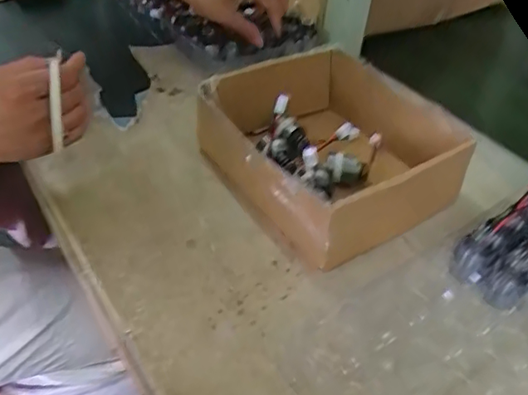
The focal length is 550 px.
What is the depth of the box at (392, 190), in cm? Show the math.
Opposite edges: (248, 66), (408, 229)
Actual span ~ 21.9 cm
Span in pixels = sqrt((408 - 248)**2 + (229 - 66)**2) = 228 px
Distance from the camera = focal length * actual span / span in pixels = 550 * 21.9 / 228 = 52.8 cm
